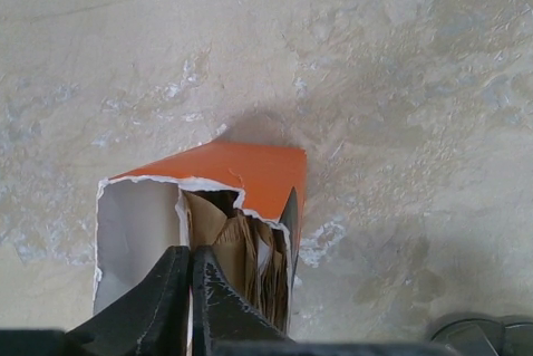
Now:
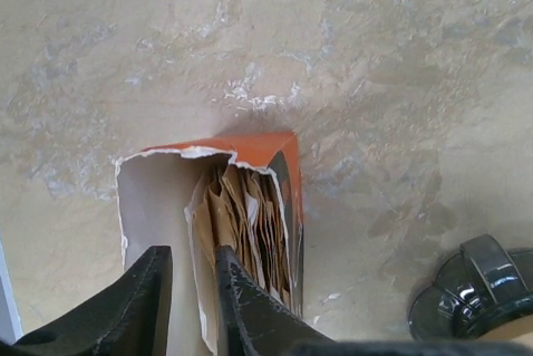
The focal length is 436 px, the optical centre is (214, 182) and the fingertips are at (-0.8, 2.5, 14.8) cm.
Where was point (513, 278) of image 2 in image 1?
out of view
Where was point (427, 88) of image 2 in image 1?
[411, 150]
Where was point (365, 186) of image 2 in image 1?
[348, 252]
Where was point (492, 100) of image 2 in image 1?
[480, 163]
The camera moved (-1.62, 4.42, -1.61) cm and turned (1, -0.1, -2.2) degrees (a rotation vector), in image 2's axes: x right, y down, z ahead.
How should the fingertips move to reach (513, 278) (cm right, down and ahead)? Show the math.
In image 1: out of view, so can't triangulate
Depth: about 18.0 cm
Right of the camera: about 12.6 cm
Down from the camera: about 4.0 cm
From the fingertips = (right, down, depth) - fingertips = (12.6, 4.0, 18.0) - (-0.8, 2.5, 14.8) = (13.4, 1.5, 3.2) cm
If I closed now, would that point be between the fingertips? no
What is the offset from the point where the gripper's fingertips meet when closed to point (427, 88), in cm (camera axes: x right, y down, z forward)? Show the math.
In image 1: (411, 150)
Lens distortion: small
Corrected for the turn = (411, 150) rotated by (-1, 0.1, 2.2) degrees = (413, 165)
Shift in y = 165 - 88 = 77 px
Pixels from centre = 165 - 182 = -17 px
Depth = (focal length * move down - pixels from centre * move ahead) / shift = (436 * 4.42 - (-17) * (-1.61)) / 77 = (1927.12 - 27.37) / 77 = 1899.75 / 77 = 24.7 cm
Right of the camera: about 12.2 cm
Down from the camera: about -5.4 cm
From the fingertips = (right, down, depth) - fingertips = (12.2, -5.4, 24.7) - (-0.8, 2.5, 14.8) = (13.0, -7.9, 9.9) cm
If I closed now, would that point be between the fingertips? no
